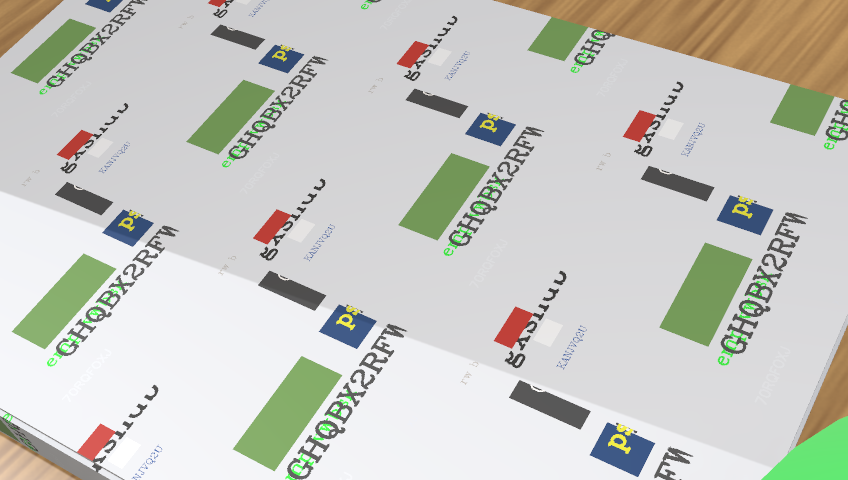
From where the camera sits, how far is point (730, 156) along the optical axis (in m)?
0.212

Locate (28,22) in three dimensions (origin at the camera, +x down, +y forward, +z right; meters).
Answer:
(-0.058, 0.290, -0.106)

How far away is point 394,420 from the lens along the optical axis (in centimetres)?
18.6

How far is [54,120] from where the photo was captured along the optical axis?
0.244 meters

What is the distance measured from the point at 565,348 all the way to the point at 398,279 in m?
0.035

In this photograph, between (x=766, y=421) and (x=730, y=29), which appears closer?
(x=766, y=421)

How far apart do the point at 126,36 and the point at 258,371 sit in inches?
4.14

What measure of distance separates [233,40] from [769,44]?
0.407 feet

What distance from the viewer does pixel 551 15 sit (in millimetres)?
265

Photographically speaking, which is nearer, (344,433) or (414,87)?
(344,433)

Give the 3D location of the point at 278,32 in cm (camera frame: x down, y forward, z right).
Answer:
(-4.8, 25.3, -3.4)

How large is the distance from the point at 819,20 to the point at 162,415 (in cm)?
17.2

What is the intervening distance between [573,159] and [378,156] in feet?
0.131

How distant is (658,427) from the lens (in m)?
0.179

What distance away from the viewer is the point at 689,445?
0.176 meters

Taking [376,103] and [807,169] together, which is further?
[376,103]

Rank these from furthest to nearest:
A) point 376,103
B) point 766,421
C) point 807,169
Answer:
point 376,103 → point 807,169 → point 766,421

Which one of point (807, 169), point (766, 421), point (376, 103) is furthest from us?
point (376, 103)

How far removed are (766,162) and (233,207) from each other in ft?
0.348

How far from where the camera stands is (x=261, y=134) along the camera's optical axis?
0.764 ft

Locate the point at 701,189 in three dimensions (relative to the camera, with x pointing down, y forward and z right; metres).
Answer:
(-0.010, 0.208, 0.053)

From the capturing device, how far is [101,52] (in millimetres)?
257

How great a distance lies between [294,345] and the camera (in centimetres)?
19.8
